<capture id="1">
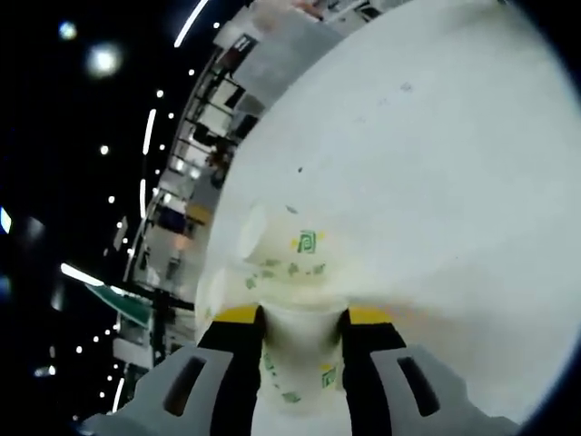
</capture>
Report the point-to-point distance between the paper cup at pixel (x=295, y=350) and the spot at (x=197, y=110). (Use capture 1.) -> roughly 569.0 cm
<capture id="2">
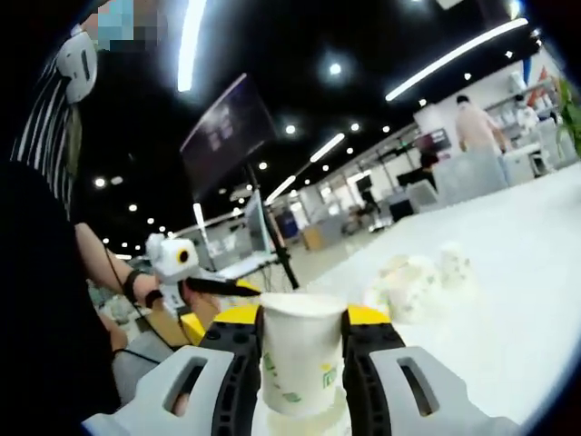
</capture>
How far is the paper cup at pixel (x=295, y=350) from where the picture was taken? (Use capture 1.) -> roughly 9.2 cm
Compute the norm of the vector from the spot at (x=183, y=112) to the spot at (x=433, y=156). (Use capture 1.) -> roughly 573.4 cm
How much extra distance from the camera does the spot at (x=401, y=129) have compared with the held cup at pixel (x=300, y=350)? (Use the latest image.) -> roughly 457.4 cm
